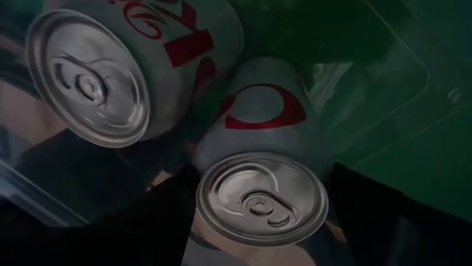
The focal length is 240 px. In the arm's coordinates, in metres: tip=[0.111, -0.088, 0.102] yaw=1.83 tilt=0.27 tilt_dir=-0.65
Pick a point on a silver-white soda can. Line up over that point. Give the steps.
Silver-white soda can: pixel (262, 196)
Going straight down, the gripper lands at: (259, 177)
Error right in the picture ≈ 0.003 m
Error up in the picture ≈ 0.001 m
Picture right, in the arm's axes = (cos(yaw), sin(yaw)) = (cos(1.83), sin(1.83)) = (-0.256, 0.967)
Picture up, in the arm's axes = (-sin(yaw), cos(yaw)) = (-0.967, -0.256)
Move = error right · picture right + error up · picture up = 0.003 · (-0.256, 0.967) + 0.001 · (-0.967, -0.256) = (-0.002, 0.003) m
Target = tip + move = (0.111, -0.088) + (-0.002, 0.003) = (0.109, -0.085) m
Distance to move = √((-0.002)² + 0.003²) = 0.004 m
Lined up to begin with (within 0.02 m)? 0.004 < 0.02, so yes
